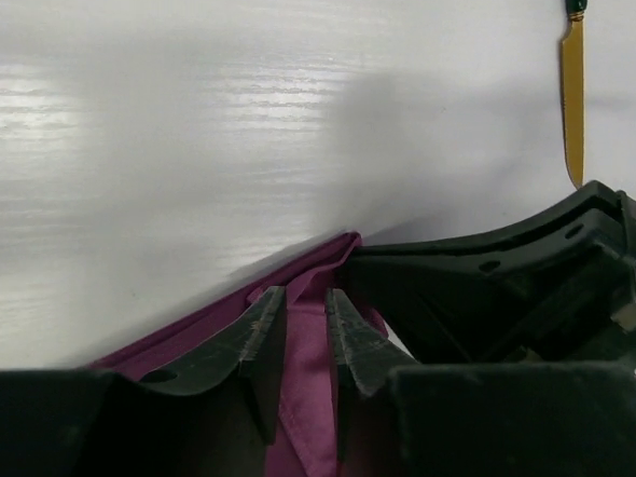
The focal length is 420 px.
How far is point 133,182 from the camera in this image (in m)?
0.179

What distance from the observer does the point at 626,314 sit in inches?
5.04

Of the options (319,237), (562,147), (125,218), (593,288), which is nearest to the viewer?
(593,288)

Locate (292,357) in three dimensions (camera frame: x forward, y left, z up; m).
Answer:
(0.221, 0.013, -0.063)

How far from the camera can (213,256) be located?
0.202 m

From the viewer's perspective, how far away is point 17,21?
15.0 cm

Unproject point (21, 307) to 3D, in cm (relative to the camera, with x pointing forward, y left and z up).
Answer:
(17.4, 12.4, -2.9)

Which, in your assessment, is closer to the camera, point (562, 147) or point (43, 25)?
point (43, 25)

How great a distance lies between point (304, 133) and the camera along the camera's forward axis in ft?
0.670

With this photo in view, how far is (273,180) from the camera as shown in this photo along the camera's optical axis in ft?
0.671

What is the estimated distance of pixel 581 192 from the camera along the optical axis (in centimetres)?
17.0

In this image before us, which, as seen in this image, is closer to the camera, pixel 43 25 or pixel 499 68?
pixel 43 25

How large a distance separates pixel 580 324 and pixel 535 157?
6.26 inches

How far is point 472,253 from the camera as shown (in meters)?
0.189

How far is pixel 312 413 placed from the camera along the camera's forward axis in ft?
0.765

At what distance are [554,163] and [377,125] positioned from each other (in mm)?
142

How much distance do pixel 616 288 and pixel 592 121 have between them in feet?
0.651

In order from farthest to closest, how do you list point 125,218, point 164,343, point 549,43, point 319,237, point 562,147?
point 562,147 → point 549,43 → point 319,237 → point 164,343 → point 125,218

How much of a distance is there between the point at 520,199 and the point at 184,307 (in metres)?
0.219

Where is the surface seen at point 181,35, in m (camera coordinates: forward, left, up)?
(0.172, 0.055, 0.082)

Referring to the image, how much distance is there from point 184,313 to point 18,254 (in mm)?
73

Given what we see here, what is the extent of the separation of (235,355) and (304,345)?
0.141m

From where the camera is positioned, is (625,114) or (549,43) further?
(625,114)
